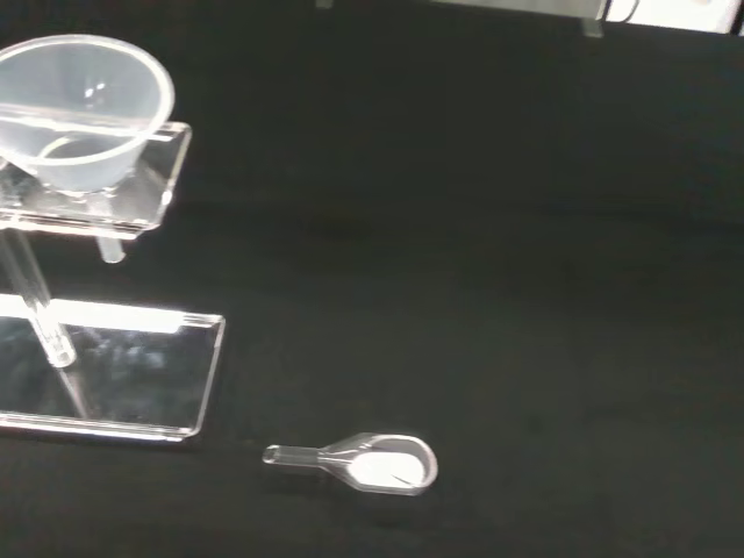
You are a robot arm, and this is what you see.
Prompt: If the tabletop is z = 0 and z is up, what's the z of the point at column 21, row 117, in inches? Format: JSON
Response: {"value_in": 8.1}

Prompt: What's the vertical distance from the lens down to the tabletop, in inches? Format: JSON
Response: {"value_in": 16.7}

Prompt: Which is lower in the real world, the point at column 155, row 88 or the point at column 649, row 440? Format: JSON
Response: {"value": "point at column 649, row 440"}

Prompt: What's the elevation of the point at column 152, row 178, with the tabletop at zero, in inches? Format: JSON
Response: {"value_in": 7.3}

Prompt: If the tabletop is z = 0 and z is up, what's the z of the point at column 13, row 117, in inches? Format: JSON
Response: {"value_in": 8.2}

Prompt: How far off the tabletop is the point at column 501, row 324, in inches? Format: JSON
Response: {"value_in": 0.0}

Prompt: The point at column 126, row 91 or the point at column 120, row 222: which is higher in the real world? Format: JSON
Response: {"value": "point at column 126, row 91"}

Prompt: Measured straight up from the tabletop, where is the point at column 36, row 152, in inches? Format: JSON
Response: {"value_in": 8.1}

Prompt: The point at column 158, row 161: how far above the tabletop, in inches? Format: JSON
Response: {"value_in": 7.3}

